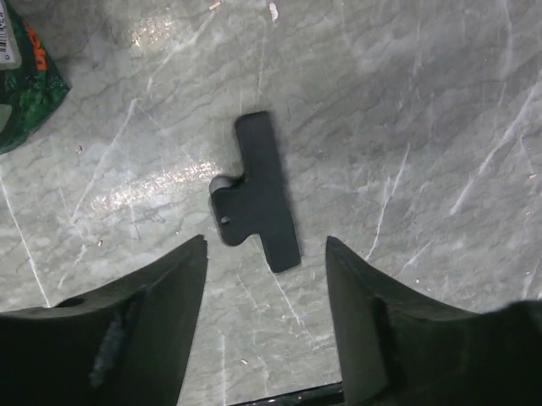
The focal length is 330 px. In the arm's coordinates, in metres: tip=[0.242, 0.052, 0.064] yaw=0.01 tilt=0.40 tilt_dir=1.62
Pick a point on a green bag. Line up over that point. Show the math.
Green bag: at (35, 89)
Going straight down, the gripper lands at: (270, 196)
Error right in the image: about -0.107 m
Error up in the image: about 0.061 m
Image right, in the arm's axes = (cos(yaw), sin(yaw)) = (cos(0.01), sin(0.01)) = (1.000, 0.010)
Image up, in the arm's axes = (-sin(yaw), cos(yaw)) = (-0.010, 1.000)
Move = error right * image right + error up * image up = -0.107 * (1.000, 0.010) + 0.061 * (-0.010, 1.000) = (-0.108, 0.060) m
Goal = tip + move = (0.242, 0.052) + (-0.108, 0.060) = (0.134, 0.112) m
Distance to move = sqrt((-0.108)^2 + 0.060^2) = 0.124 m
Lined up to begin with (within 0.02 m)? 0.124 >= 0.02, so no
